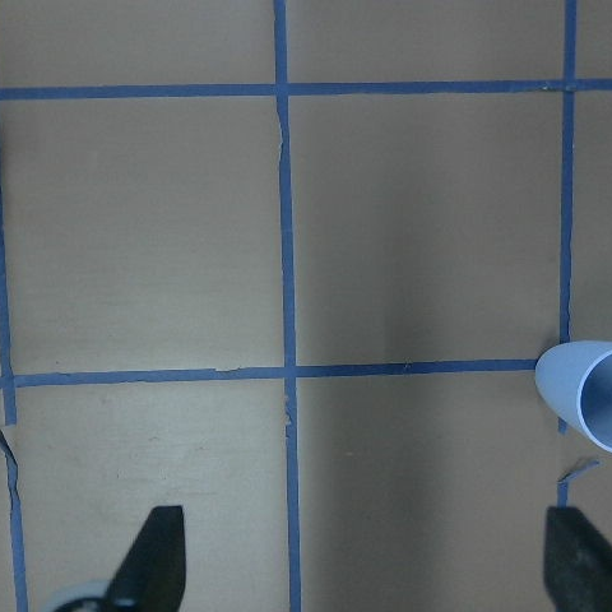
Current distance from fingertips to the blue cup? In inches, please. Number only.

16.6

